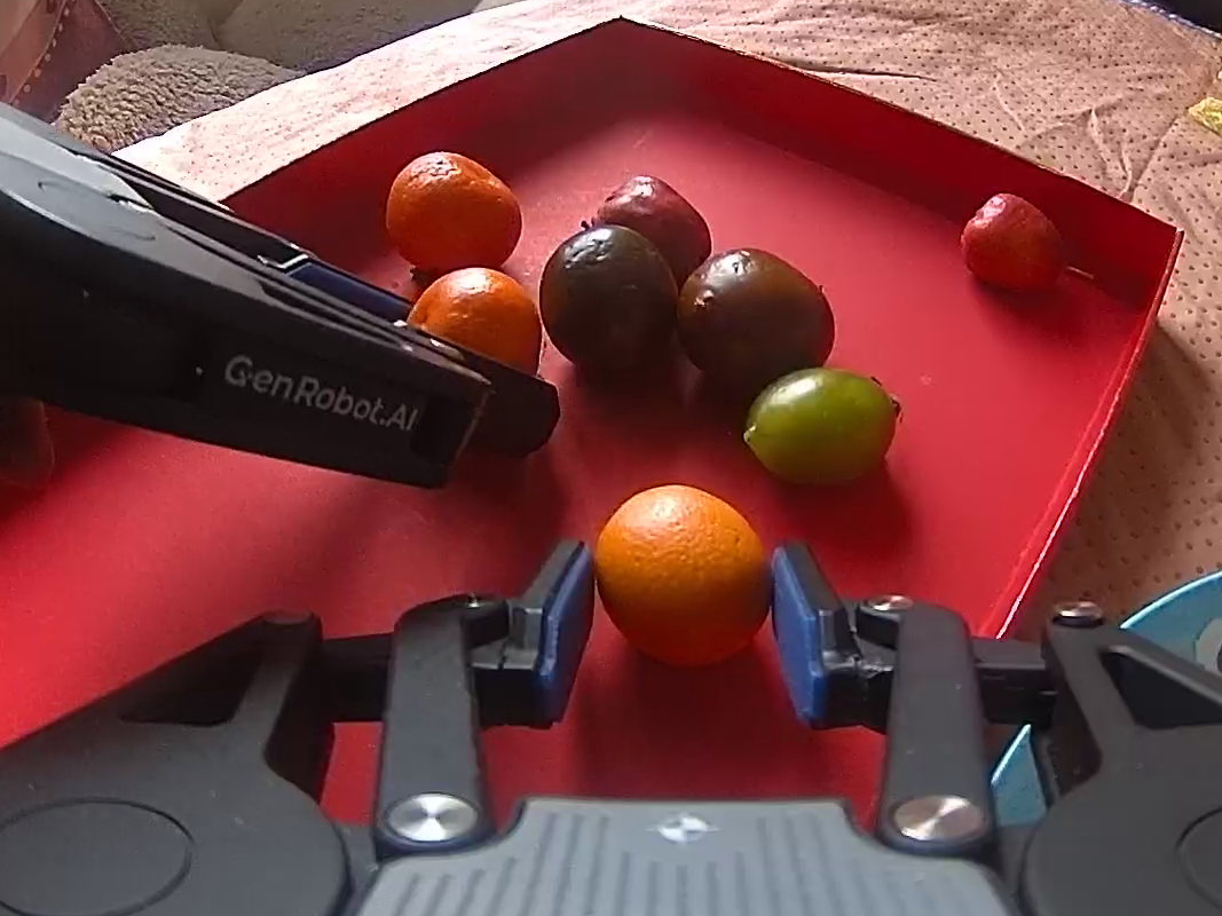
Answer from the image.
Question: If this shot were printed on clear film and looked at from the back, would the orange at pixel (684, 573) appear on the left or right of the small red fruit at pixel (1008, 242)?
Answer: Right

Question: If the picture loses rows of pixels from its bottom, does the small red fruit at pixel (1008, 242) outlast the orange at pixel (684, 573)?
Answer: Yes

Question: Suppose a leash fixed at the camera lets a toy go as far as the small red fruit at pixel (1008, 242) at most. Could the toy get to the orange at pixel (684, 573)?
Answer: Yes

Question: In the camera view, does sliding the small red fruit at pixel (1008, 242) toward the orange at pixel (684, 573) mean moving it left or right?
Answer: Left

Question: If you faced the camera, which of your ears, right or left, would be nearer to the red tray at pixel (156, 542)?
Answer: Right

